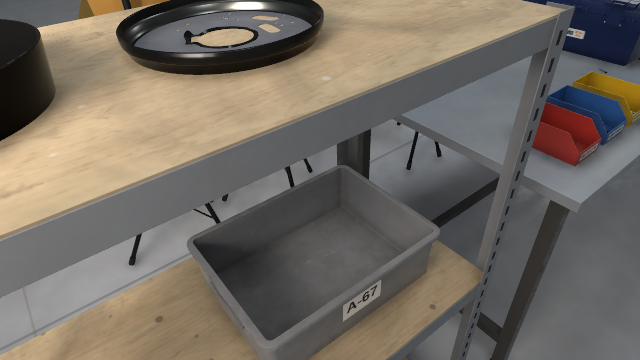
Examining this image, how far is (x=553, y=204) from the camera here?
971 millimetres

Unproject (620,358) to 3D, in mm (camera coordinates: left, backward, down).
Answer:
(-963, -1372, 572)

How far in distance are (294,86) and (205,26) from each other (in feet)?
0.74

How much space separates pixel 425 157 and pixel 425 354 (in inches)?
45.81

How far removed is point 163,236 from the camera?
1.90m

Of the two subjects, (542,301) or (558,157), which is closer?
(558,157)

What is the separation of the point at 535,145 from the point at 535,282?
0.36 metres

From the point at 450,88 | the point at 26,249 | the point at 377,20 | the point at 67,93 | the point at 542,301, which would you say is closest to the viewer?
the point at 26,249

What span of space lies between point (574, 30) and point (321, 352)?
1.35 metres

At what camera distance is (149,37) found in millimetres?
528

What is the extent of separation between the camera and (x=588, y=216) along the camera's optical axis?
1.90 metres

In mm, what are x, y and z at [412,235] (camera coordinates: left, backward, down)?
(-190, -879, 114)

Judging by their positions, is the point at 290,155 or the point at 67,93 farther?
the point at 67,93

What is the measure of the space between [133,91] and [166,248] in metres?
1.56

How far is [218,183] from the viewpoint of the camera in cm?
33.3

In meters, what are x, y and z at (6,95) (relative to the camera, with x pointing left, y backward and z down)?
(0.245, -0.335, -0.066)

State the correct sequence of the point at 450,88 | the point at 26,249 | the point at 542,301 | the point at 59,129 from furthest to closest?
the point at 542,301
the point at 450,88
the point at 59,129
the point at 26,249

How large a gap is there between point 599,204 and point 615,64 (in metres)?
0.83

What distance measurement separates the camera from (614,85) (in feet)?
3.75

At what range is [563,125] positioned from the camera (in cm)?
103.0

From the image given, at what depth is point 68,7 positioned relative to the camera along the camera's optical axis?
506.2 centimetres

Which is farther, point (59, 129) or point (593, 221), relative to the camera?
point (593, 221)

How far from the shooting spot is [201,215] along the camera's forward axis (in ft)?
6.56
